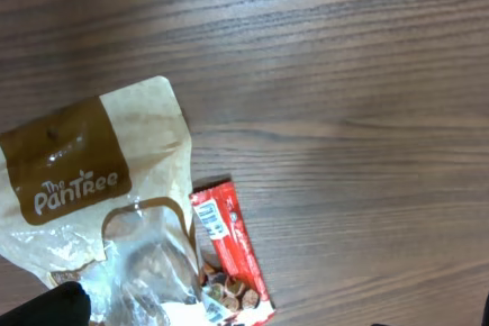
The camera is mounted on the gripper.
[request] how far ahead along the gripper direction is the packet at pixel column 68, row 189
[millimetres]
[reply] It's 129 millimetres.
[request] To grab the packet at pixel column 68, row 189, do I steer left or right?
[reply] Easy: left.
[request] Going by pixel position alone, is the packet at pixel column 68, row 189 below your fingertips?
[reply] No.
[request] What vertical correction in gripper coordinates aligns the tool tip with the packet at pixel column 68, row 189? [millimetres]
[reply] You'd move 36 millimetres down.
